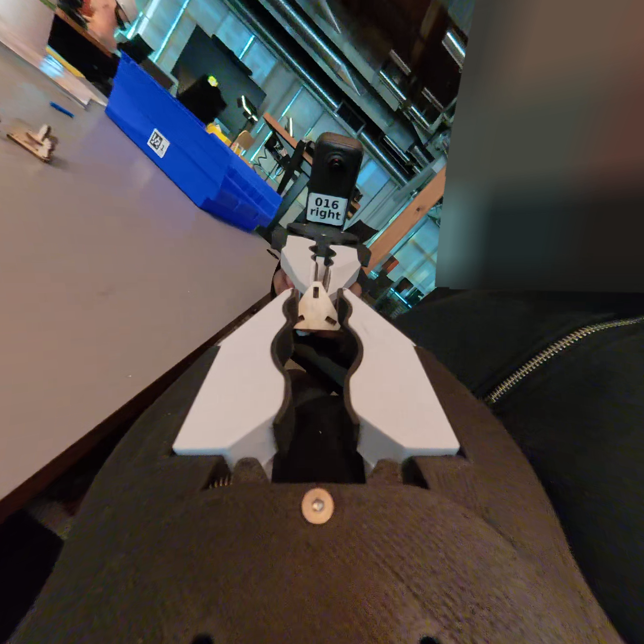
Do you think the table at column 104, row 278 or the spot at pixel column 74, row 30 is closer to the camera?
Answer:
the table at column 104, row 278
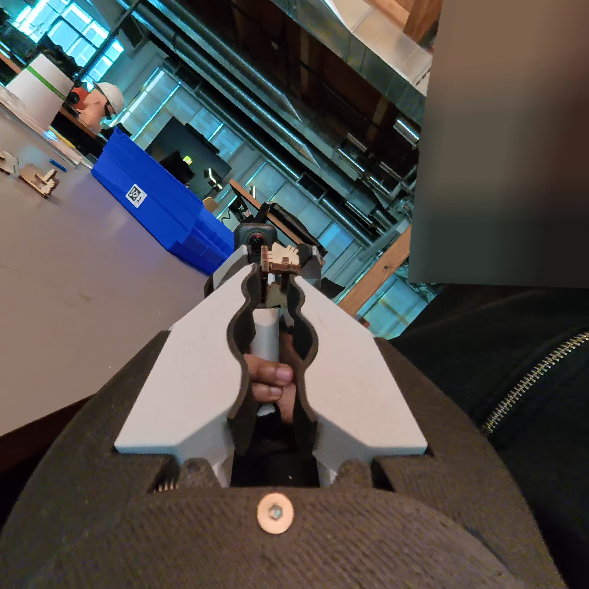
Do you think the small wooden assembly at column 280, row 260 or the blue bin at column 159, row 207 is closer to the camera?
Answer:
the small wooden assembly
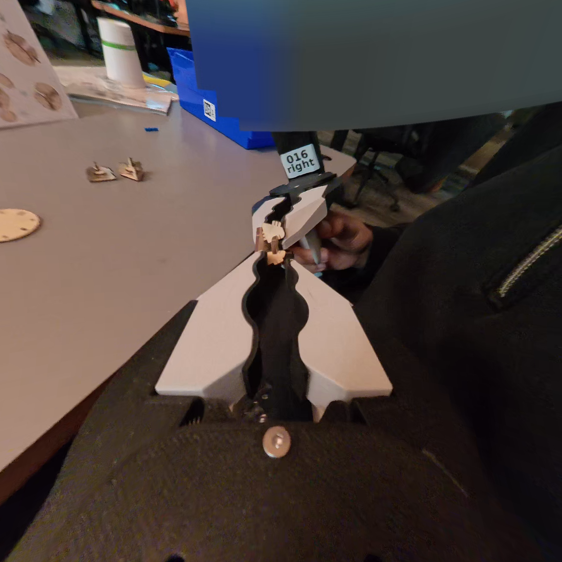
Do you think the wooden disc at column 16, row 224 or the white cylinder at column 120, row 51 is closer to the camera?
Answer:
the wooden disc
